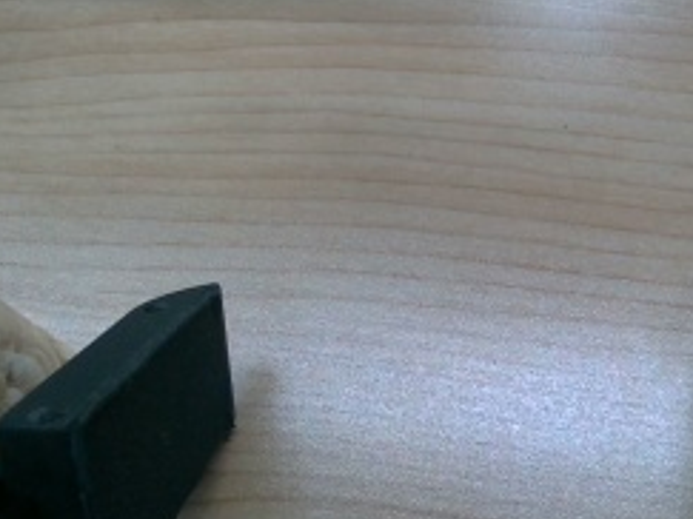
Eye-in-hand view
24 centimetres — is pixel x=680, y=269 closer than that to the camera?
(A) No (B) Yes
B
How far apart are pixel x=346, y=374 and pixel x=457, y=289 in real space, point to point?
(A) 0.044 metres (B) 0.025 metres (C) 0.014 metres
B
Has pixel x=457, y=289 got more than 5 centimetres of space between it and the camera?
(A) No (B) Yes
B
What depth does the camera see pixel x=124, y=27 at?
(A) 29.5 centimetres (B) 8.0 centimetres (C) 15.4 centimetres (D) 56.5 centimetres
C
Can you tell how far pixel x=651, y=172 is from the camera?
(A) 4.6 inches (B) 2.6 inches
A
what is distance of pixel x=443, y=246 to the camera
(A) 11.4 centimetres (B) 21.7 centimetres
A
